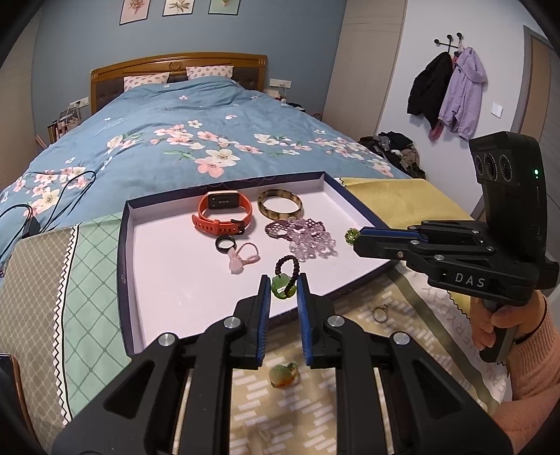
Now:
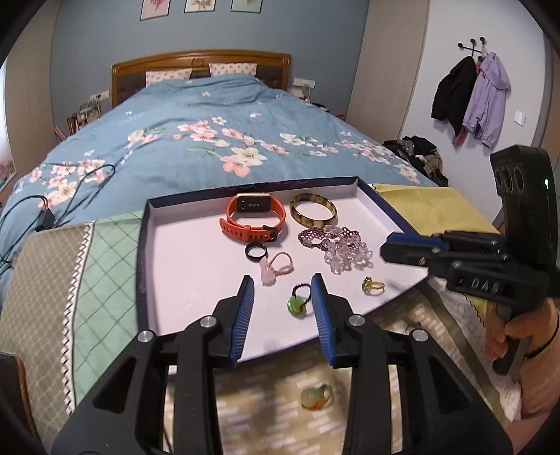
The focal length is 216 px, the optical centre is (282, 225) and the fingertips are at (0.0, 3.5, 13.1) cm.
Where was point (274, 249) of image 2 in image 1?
[241, 240]
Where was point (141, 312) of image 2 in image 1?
[123, 300]
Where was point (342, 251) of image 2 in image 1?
[306, 241]
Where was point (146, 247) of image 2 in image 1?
[126, 245]
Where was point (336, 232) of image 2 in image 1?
[300, 223]
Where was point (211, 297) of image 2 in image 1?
[187, 286]
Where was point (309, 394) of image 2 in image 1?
[276, 372]
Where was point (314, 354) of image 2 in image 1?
[280, 335]
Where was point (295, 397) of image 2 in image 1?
[264, 376]
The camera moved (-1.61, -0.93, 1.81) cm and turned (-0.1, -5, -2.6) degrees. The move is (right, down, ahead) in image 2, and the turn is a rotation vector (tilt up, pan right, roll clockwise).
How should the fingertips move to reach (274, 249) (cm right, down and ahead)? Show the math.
Match in image 1: (241, 240)
Lens distortion: small
Without the rotation = (241, 240) rotated by (0.1, 5, 2.6) degrees = (260, 238)
Parallax in x = 260 − 274 = -14 px
Pixels from centre = 260 − 282 = -22 px
Depth = (focal length × move right − pixels from centre × move ahead) ÷ parallax = (216 × (-1.61) − (-22) × 1.81) ÷ (-14) = (-347.76 − (-39.82)) ÷ (-14) = -307.94 ÷ (-14) = 22.0 cm
Right of the camera = (x − centre x) × depth ÷ focal length = (274 − 282) × 22.0 ÷ 216 = -0.8 cm
Down from the camera = (y − centre y) × depth ÷ focal length = (249 − 225) × 22.0 ÷ 216 = 2.4 cm
Offset = (right, down, depth) − fingertips = (-0.8, 2.4, 22.0) − (0.0, 3.5, 13.1) = (-0.8, -1.1, 8.9) cm
Between the fingers? no
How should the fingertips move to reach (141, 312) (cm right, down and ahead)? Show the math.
Match in image 1: (123, 300)
Lens distortion: too large to triangulate
Depth by eye ≈ 12.1 cm
Right of the camera ≈ -10.0 cm
Down from the camera ≈ 6.2 cm
Offset = (right, down, depth) − fingertips = (-10.0, 6.2, 12.1) − (0.0, 3.5, 13.1) = (-10.0, 2.7, -1.0) cm
Between the fingers? no
